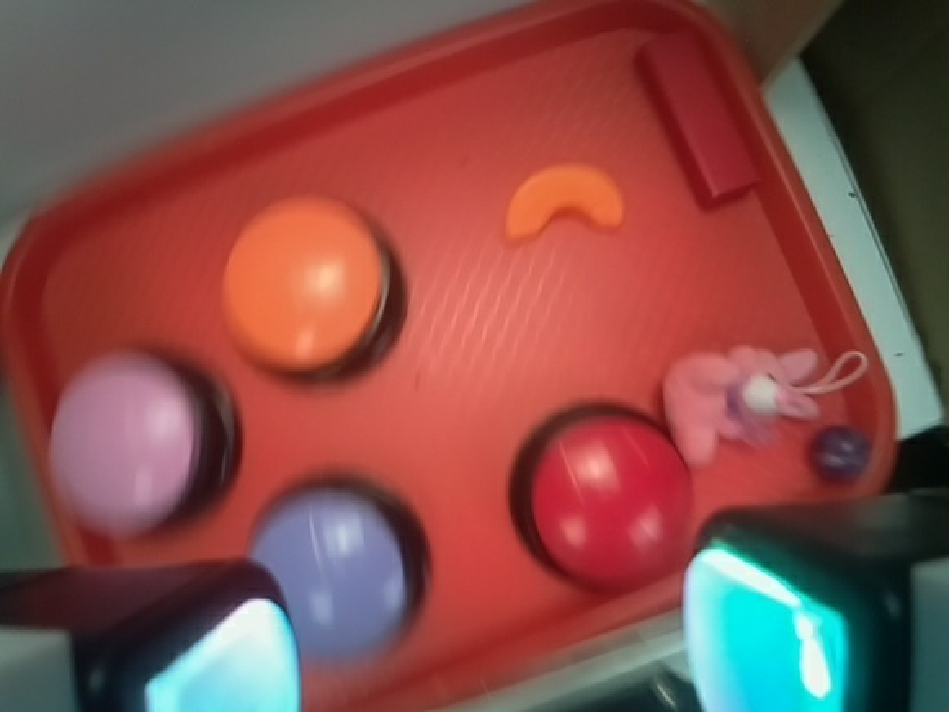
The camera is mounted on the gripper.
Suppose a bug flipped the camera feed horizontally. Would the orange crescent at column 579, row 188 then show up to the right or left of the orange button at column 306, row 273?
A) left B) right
A
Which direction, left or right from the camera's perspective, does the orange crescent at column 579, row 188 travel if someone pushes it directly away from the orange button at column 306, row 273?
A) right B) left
A
